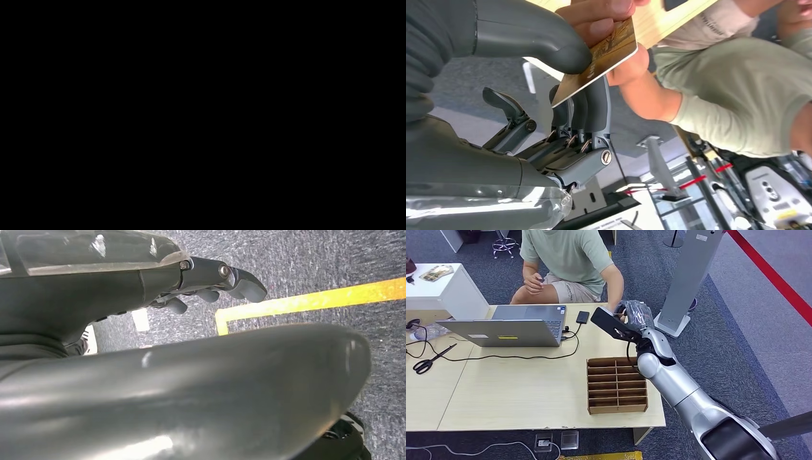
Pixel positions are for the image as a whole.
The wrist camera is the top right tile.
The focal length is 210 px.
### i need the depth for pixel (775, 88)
~54.1 cm

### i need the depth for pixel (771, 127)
~53.6 cm

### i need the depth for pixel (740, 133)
~53.8 cm

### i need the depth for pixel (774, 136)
~53.8 cm

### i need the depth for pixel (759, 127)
~53.8 cm

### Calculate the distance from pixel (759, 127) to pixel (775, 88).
~11.5 cm

